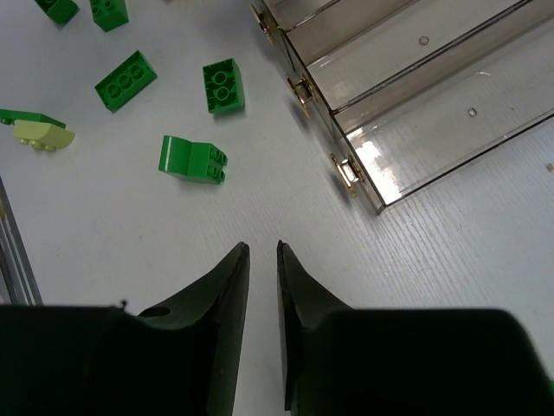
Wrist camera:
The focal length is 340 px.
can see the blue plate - no
camera depth of the green brick at (192, 160) - 12 inches
Distance (point (14, 182), point (473, 175)) - 19 inches
